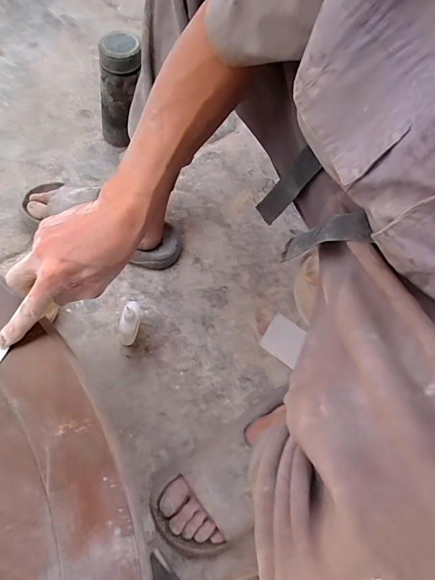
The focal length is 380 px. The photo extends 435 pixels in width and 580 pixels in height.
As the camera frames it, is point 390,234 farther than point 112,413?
No

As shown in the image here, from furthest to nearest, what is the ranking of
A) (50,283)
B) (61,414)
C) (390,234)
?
(61,414) > (50,283) > (390,234)

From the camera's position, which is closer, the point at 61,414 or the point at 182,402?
the point at 61,414

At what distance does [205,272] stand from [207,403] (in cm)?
21.4

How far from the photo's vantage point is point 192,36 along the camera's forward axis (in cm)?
31.3

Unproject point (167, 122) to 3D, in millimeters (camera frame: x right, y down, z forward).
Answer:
(-46, -156, 330)

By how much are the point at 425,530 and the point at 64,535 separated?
284 mm

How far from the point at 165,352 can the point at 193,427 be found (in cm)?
11.4

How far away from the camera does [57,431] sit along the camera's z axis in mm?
354

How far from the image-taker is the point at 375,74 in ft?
0.704

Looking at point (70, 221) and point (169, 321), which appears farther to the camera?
point (169, 321)

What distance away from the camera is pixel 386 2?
0.611ft

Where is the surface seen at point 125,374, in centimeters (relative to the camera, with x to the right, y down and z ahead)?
(-14.7, 12.4, 61.4)

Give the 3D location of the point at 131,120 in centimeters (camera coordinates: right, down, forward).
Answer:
(-12.9, -25.7, 53.2)

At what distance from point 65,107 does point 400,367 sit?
808 mm

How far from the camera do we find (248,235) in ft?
2.427

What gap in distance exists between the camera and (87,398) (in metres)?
0.370

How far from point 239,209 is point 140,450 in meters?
0.447

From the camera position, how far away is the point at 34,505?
0.335m

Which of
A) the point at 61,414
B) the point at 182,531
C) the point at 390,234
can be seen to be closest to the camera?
the point at 390,234

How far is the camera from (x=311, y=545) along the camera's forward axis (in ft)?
0.616

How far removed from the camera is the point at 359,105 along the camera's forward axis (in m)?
0.228

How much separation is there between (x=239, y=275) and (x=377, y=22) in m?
0.527
